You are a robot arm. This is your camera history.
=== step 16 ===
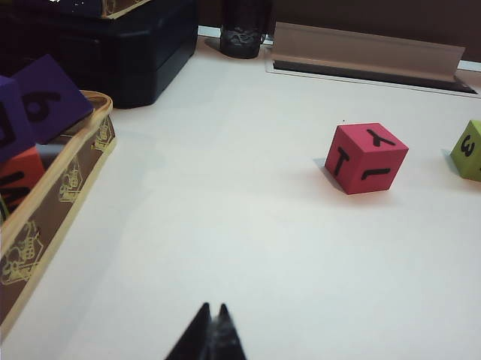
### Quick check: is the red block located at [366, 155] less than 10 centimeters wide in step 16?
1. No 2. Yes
2.

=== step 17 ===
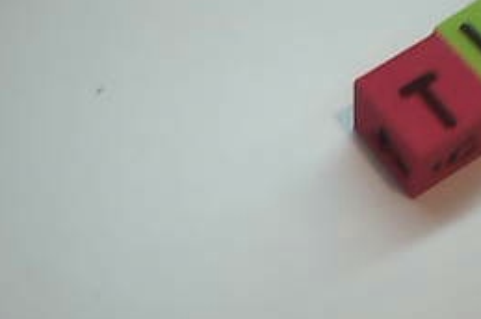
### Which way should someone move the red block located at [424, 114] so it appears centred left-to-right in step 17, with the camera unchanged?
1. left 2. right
1.

